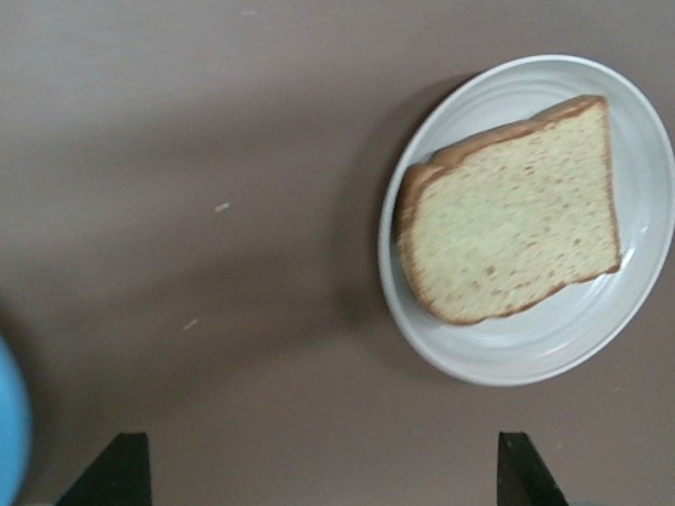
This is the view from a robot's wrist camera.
farther from camera: the point at column 225, row 55 or the plate at column 541, row 359? Answer: The plate at column 541, row 359.
What's the camera depth reading for the point at column 399, row 316 (centimetres)? Answer: 33.9 cm.
From where this photo was taken, how far away is the point at column 347, row 198 (centimetres)? Answer: 33.5 cm.
How far off is the point at column 434, row 319 from whoever took this picture (centimetres)? Answer: 35.9 cm.
is the point at column 354, row 303 further away than 80 cm from cam
(Y/N) Answer: N.
From the camera, how far is the point at column 406, row 181 (centimetres)? Answer: 32.9 cm.
How far from the camera would you say the point at column 672, row 278 is (centimetres)? Answer: 42.0 cm.
